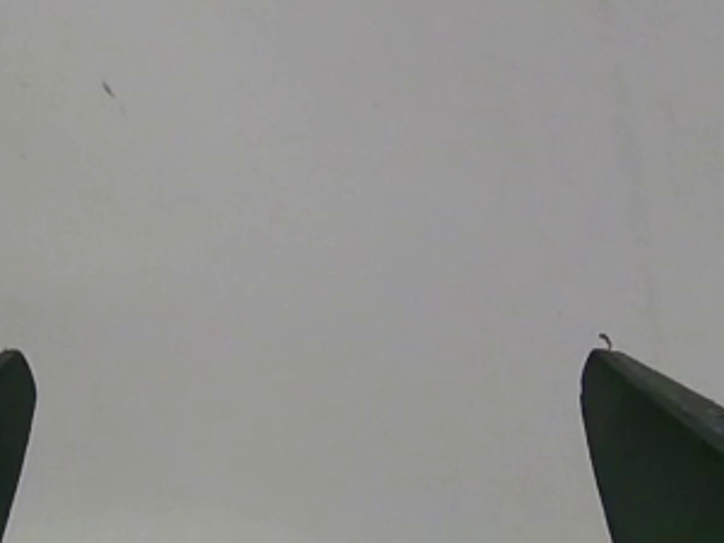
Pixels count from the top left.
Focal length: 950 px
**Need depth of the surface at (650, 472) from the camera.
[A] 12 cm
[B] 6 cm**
A

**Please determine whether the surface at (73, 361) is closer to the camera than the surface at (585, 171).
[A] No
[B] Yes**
B

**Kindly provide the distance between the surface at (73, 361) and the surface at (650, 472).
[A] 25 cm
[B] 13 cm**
A

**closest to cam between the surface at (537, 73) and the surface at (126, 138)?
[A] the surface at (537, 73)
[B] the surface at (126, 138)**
B

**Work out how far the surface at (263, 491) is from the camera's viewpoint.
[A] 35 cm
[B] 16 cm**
A

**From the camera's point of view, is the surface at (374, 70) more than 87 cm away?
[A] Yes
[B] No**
B

